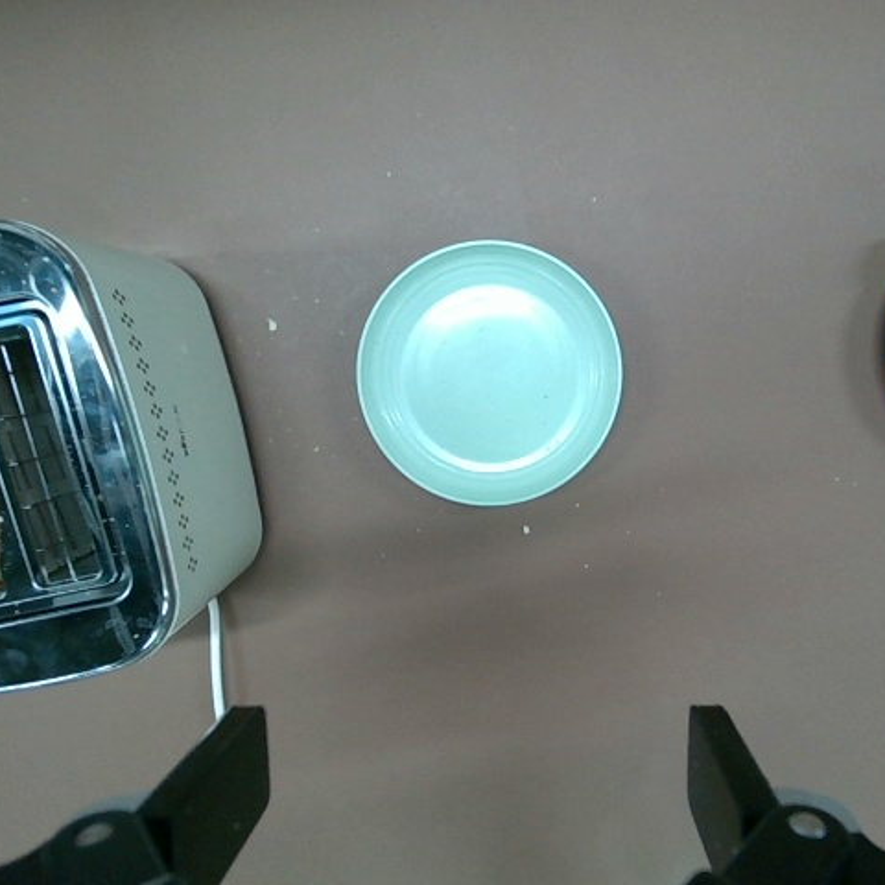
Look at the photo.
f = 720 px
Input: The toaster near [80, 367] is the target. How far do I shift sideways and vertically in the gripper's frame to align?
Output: You'd move 22.1 cm left and 8.7 cm up.
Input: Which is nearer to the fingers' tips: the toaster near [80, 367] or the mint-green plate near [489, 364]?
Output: Closest is the toaster.
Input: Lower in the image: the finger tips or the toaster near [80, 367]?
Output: The finger tips are lower in the image.
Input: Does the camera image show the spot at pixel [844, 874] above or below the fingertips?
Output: In the camera image, the spot at pixel [844, 874] is below the fingertips.
